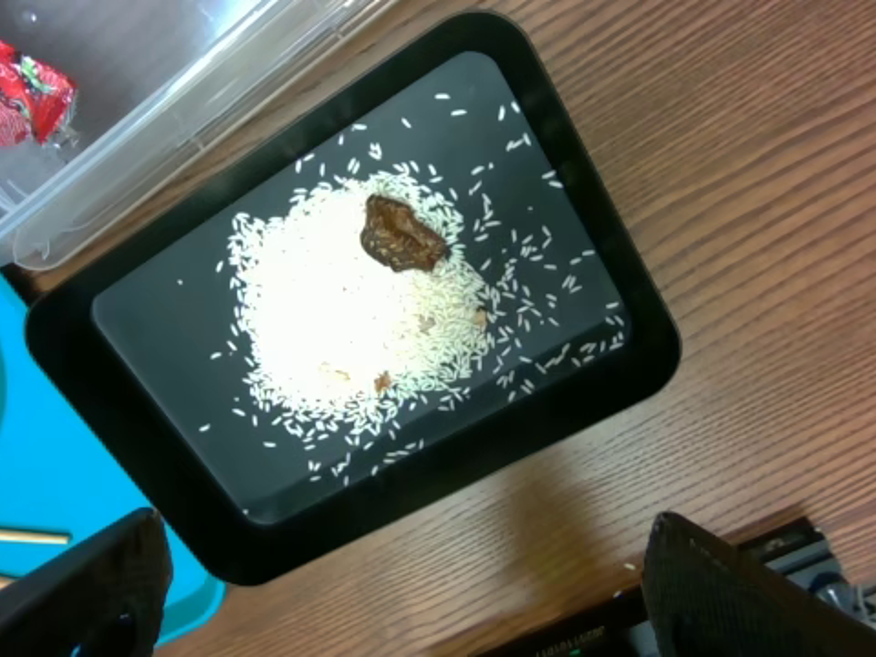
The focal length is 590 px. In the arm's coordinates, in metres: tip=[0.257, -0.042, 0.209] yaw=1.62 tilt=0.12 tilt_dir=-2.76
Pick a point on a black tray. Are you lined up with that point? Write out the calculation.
Black tray: at (126, 329)
Spot straight below the gripper: (422, 268)
Offset right in the picture: about -0.161 m
Offset up in the picture: about -0.039 m
Picture right, in the arm's axes = (cos(yaw), sin(yaw)) = (cos(1.62), sin(1.62)) = (-0.049, 0.999)
Picture up, in the arm's axes = (-sin(yaw), cos(yaw)) = (-0.999, -0.049)
Move = offset right * picture right + offset up * picture up = -0.161 * (-0.049, 0.999) + (-0.039) * (-0.999, -0.049) = (0.047, -0.159) m
Goal = tip + move = (0.257, -0.042) + (0.047, -0.159) = (0.304, -0.201) m
Distance to move = sqrt(0.047^2 + (-0.159)^2) = 0.166 m
Lined up (within 0.02 m)? 0.166 >= 0.02, so no
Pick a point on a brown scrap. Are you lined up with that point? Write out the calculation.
Brown scrap: at (402, 243)
Spot straight below the gripper: (422, 268)
Offset right in the picture: about -0.009 m
Offset up in the picture: about 0.011 m
Picture right, in the arm's axes = (cos(yaw), sin(yaw)) = (cos(1.62), sin(1.62)) = (-0.049, 0.999)
Picture up, in the arm's axes = (-sin(yaw), cos(yaw)) = (-0.999, -0.049)
Move = offset right * picture right + offset up * picture up = -0.009 * (-0.049, 0.999) + 0.011 * (-0.999, -0.049) = (-0.011, -0.010) m
Goal = tip + move = (0.257, -0.042) + (-0.011, -0.010) = (0.246, -0.052) m
Distance to move = sqrt((-0.011)^2 + (-0.010)^2) = 0.015 m
Lined up (within 0.02 m)? 0.015 < 0.02, so yes
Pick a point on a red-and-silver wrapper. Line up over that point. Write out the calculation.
Red-and-silver wrapper: at (17, 92)
Spot straight below the gripper: (422, 268)
Offset right in the picture: about -0.166 m
Offset up in the picture: about 0.079 m
Picture right, in the arm's axes = (cos(yaw), sin(yaw)) = (cos(1.62), sin(1.62)) = (-0.049, 0.999)
Picture up, in the arm's axes = (-sin(yaw), cos(yaw)) = (-0.999, -0.049)
Move = offset right * picture right + offset up * picture up = -0.166 * (-0.049, 0.999) + 0.079 * (-0.999, -0.049) = (-0.071, -0.170) m
Goal = tip + move = (0.257, -0.042) + (-0.071, -0.170) = (0.186, -0.212) m
Distance to move = sqrt((-0.071)^2 + (-0.170)^2) = 0.184 m
Already lined up (within 0.02 m)? 0.184 >= 0.02, so no
